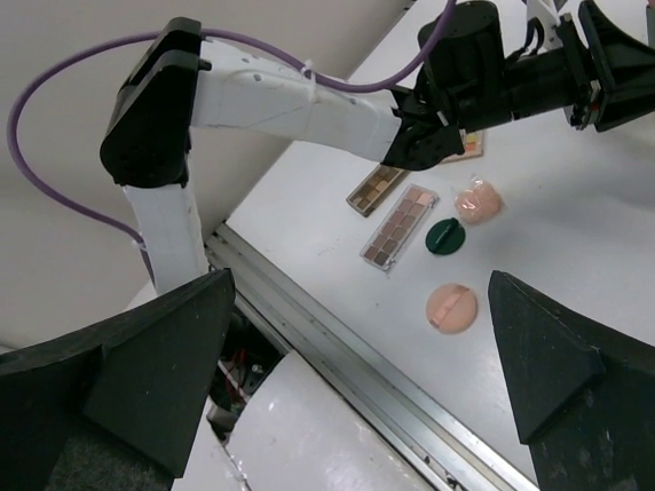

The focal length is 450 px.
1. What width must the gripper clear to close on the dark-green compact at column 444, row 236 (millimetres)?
53 mm
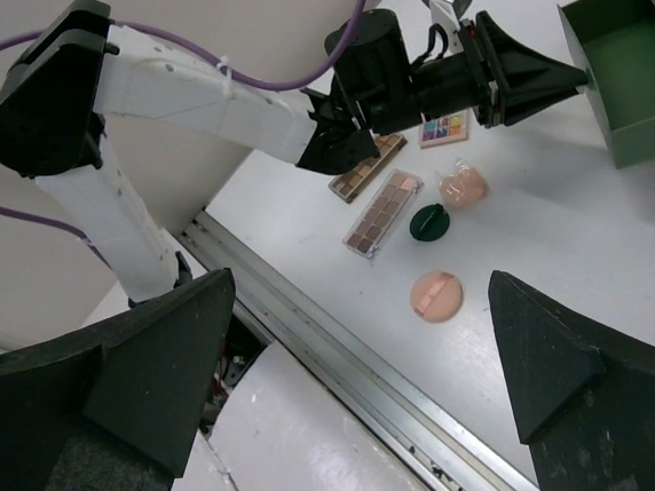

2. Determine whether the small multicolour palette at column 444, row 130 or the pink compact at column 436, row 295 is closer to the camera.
The closer one is the pink compact.
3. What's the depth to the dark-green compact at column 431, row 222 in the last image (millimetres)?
About 560 mm from the camera.
